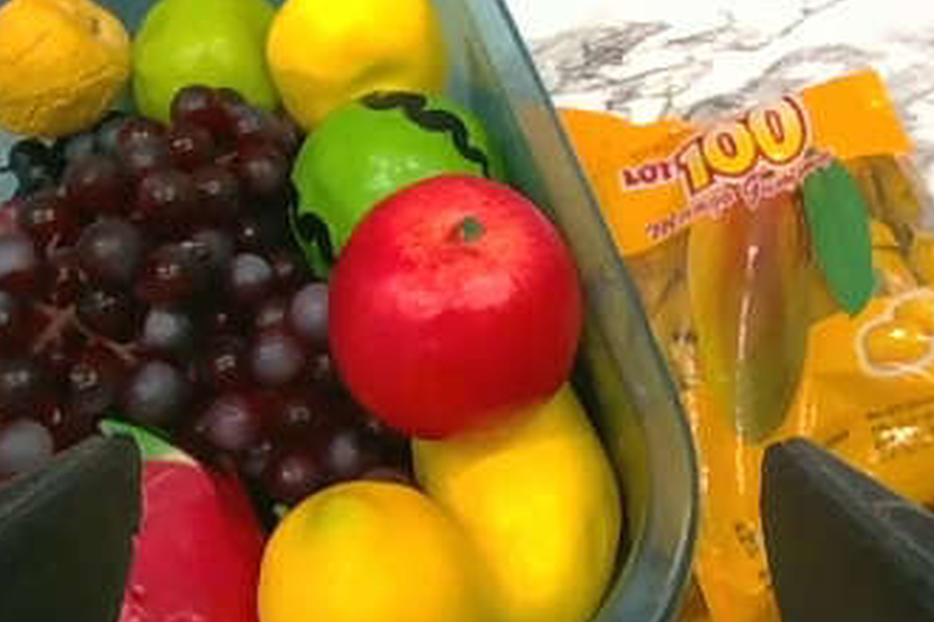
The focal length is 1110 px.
lateral gap to the orange packet: Right 4.1 in.
the orange packet camera depth: 13.3 in.
